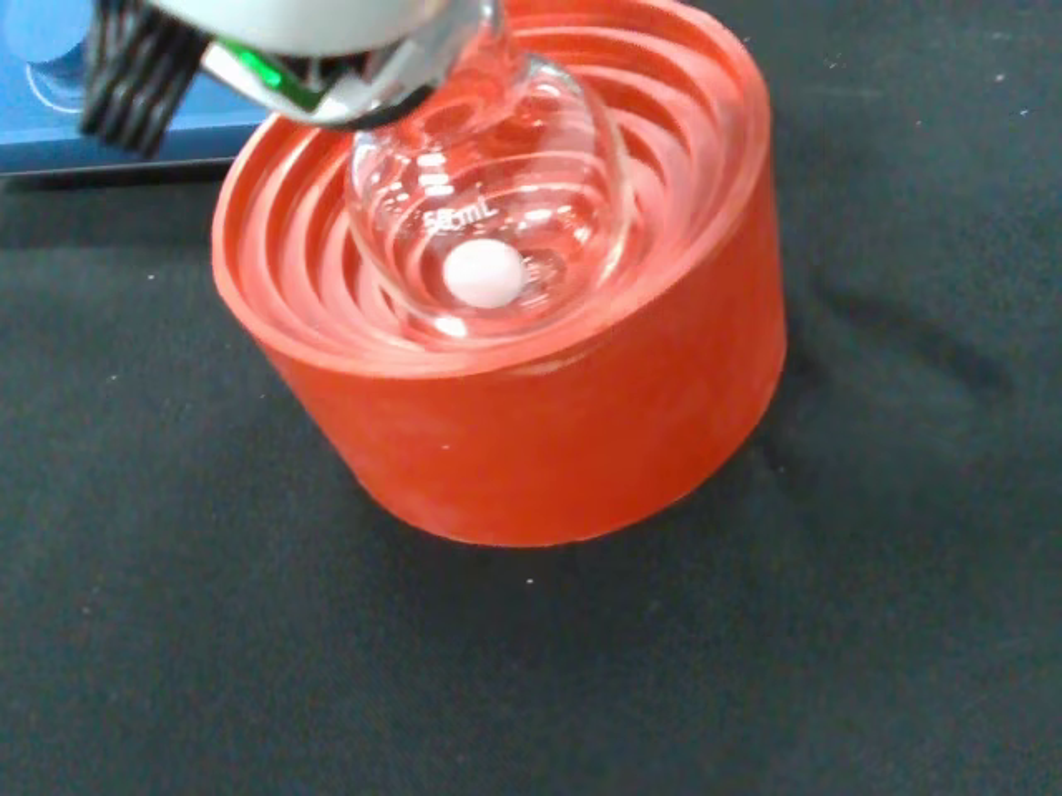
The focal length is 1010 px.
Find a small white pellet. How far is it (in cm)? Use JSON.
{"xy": [485, 276], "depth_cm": 16.2}
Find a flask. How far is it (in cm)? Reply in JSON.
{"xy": [498, 199], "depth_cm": 16.0}
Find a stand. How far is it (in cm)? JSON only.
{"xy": [565, 415], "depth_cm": 15.1}
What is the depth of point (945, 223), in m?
0.202
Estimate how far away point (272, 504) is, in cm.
19.8
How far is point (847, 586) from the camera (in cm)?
16.1
